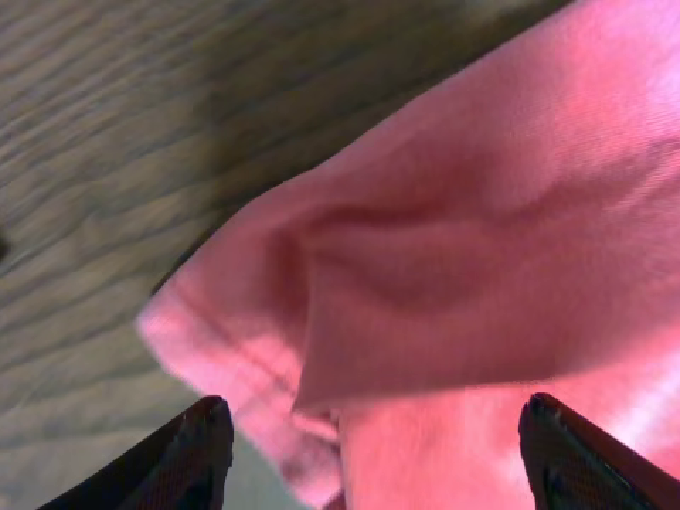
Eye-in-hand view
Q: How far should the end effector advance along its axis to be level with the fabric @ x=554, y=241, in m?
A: 0.032 m.
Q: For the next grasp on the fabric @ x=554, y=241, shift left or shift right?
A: Right.
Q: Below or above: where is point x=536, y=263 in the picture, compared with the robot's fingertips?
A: Above.
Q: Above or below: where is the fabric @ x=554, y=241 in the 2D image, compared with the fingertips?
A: Above.
